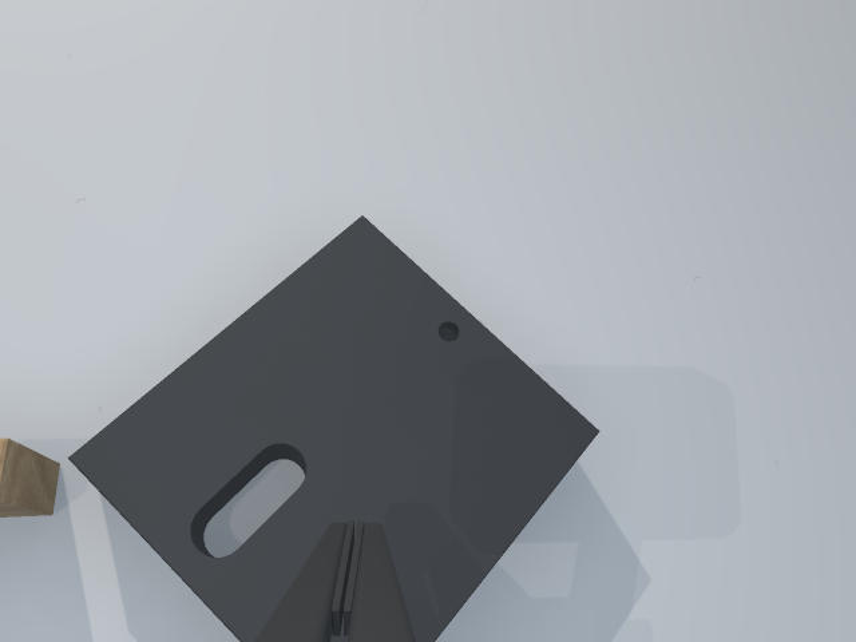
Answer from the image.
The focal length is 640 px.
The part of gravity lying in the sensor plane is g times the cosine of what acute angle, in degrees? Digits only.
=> 66
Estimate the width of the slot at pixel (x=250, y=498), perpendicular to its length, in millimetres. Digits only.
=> 16
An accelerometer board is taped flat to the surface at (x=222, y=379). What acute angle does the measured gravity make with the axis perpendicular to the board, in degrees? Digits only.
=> 0
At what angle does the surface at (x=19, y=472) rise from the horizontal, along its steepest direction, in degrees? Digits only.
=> 90
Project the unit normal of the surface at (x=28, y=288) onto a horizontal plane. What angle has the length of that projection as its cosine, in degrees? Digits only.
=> 90
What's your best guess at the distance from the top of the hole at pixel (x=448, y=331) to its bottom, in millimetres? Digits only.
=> 6
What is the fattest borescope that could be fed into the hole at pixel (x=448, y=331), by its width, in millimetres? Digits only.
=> 8
